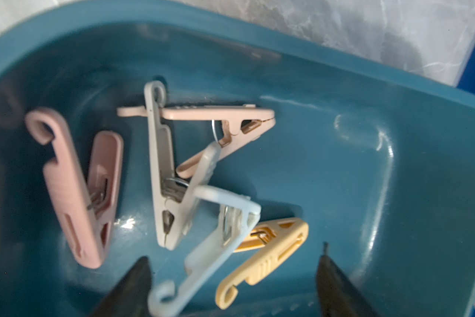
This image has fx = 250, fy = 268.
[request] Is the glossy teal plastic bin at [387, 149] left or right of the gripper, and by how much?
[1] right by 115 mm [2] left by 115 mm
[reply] 1
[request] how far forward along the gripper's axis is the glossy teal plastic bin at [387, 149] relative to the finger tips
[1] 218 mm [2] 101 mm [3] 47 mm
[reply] 2
